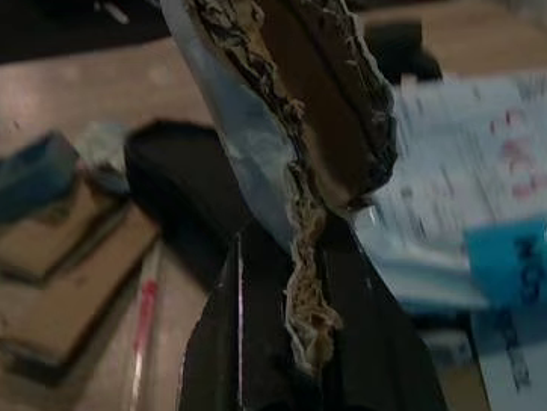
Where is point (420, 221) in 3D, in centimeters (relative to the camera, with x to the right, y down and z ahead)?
(6.8, 0.7, 29.7)

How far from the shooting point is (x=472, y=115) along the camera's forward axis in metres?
0.325

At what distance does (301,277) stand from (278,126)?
0.072ft

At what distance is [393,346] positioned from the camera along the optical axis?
75mm

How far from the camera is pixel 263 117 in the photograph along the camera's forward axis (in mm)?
89

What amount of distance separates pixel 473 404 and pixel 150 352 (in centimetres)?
15.0

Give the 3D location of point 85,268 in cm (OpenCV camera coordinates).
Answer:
(-10.5, 3.5, 34.6)

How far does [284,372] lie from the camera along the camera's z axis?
0.071m

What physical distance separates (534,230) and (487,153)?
0.052m

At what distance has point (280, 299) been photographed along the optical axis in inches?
3.13

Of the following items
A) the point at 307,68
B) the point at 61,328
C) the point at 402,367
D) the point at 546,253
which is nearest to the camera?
the point at 402,367

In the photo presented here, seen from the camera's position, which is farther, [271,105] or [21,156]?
[21,156]

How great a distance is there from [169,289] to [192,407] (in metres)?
0.281

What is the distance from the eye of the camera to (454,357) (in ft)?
0.860

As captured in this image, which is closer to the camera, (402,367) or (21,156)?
(402,367)

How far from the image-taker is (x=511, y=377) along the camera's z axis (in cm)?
28.5

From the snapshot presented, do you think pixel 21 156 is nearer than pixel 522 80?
No

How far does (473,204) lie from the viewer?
0.293m

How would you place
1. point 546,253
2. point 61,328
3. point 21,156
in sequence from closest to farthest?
point 546,253 → point 61,328 → point 21,156

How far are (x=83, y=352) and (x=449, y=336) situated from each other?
6.86 inches

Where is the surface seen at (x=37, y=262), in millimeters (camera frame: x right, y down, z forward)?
(-137, 33, 357)

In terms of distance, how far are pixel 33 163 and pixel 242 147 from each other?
1.198 feet

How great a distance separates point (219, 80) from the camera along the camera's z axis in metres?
0.092
